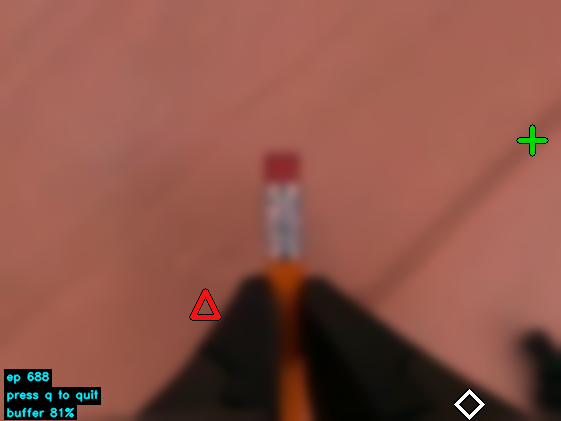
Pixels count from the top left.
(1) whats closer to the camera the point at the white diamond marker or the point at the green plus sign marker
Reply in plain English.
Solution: That would be the point at the white diamond marker.
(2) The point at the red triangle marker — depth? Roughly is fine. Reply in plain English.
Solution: I'd say 13 cm.
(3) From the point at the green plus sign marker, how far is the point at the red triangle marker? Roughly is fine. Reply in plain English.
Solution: That's roughly 9 cm.
